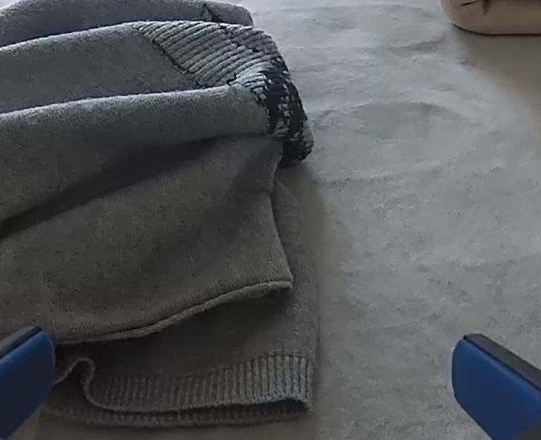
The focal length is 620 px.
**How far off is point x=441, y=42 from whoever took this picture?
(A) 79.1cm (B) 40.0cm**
(B)

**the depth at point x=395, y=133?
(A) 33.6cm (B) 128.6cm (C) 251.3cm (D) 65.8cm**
(A)

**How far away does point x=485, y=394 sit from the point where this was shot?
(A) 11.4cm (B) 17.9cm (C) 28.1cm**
(A)

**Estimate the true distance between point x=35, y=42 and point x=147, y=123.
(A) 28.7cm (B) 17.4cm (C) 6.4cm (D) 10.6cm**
(C)

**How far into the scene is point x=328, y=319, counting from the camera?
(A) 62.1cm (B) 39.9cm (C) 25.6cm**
(C)

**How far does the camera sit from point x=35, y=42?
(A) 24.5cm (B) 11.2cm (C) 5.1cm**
(A)

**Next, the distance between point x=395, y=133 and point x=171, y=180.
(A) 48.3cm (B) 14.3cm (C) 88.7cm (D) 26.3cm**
(B)

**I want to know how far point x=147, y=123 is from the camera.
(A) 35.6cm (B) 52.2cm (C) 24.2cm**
(C)

